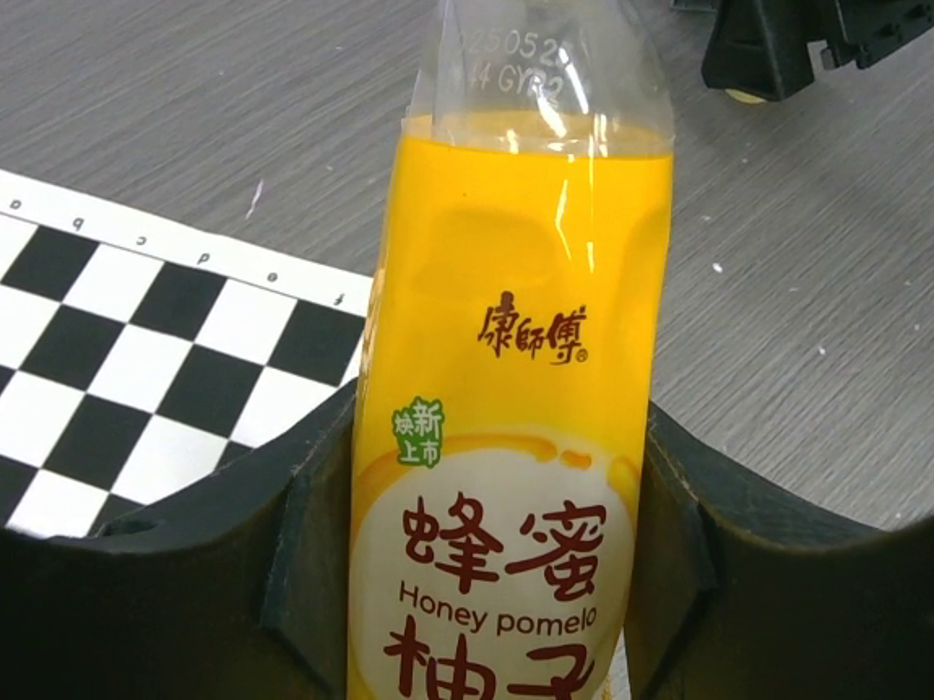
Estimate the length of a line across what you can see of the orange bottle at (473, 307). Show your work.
True size ≈ 4.0 cm
Opposite edges: (370, 296), (656, 328)
Size in pixels = √((656 - 370)² + (328 - 296)²) = 288 px
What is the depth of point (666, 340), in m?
0.33
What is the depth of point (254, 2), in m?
0.43
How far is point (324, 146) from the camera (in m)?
0.38
